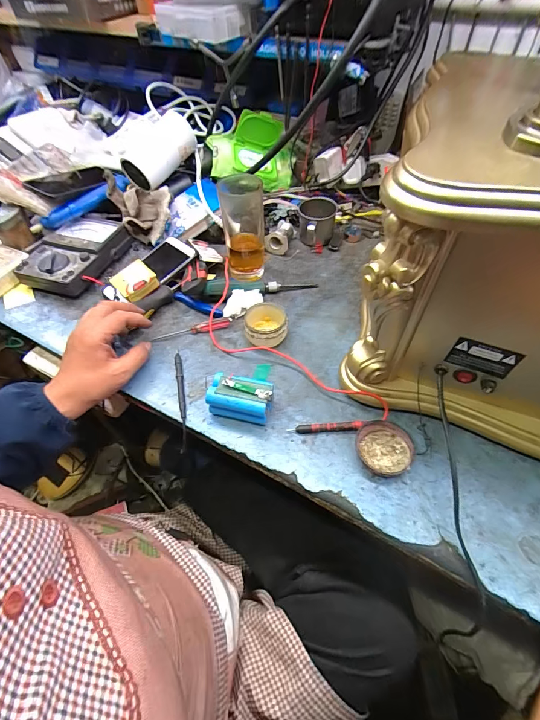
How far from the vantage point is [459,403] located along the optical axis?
1.308 ft

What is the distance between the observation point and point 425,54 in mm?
683

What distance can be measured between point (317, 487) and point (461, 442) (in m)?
0.178

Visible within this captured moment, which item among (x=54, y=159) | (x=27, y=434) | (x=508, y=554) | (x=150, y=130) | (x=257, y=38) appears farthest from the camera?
(x=150, y=130)

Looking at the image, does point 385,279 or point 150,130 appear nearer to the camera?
point 385,279

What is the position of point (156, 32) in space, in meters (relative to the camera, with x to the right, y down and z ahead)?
(-0.181, -0.520, 0.546)

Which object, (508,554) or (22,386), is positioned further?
(22,386)

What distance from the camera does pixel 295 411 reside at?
433 mm

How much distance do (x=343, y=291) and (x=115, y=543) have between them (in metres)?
0.473

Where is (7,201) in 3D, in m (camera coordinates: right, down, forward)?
(-0.448, -0.270, 0.587)

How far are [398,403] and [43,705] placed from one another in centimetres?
38.5

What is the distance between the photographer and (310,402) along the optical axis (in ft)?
1.442

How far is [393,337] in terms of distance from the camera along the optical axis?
0.361m

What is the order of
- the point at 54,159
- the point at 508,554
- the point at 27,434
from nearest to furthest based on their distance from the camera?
the point at 508,554, the point at 27,434, the point at 54,159

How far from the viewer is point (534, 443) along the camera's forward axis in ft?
1.237

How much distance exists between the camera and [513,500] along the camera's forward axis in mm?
361

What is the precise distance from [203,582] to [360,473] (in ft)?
0.786

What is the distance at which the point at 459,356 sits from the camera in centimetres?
35.8

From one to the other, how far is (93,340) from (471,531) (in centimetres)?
45.9

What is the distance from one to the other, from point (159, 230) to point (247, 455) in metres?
0.439

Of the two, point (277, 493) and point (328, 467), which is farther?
point (277, 493)

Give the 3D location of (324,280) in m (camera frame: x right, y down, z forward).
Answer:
(0.095, -0.138, 0.598)

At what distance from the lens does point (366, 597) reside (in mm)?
399
